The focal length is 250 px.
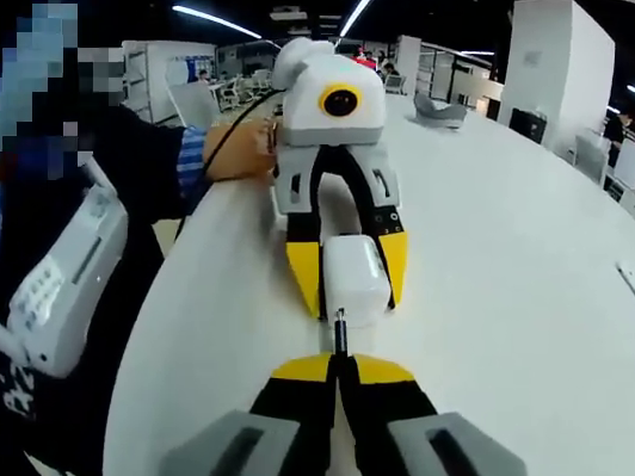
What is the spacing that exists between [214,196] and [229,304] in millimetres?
171

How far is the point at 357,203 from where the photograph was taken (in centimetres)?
20.2

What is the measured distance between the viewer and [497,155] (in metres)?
0.493

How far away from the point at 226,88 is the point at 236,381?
549.2cm

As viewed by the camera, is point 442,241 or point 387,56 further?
point 387,56

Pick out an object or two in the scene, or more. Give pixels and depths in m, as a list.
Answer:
- Type-C plug (340, 328): 0.127 m
- charger adapter (351, 276): 0.139 m

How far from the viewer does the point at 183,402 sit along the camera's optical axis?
0.107 meters

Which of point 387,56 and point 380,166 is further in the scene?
point 387,56

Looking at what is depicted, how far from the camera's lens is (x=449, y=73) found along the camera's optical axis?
4.645 meters

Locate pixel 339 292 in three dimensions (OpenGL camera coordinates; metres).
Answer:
(0.012, -0.030, -0.135)

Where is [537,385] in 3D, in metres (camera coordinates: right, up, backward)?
(0.144, -0.099, -0.096)

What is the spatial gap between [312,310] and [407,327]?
0.063 meters

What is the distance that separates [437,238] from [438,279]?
0.058m

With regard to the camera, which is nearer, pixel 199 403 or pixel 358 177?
pixel 199 403

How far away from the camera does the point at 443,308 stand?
0.522 ft

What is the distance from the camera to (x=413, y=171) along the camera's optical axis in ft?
1.158

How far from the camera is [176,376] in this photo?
0.119 meters

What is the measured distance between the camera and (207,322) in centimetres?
15.2
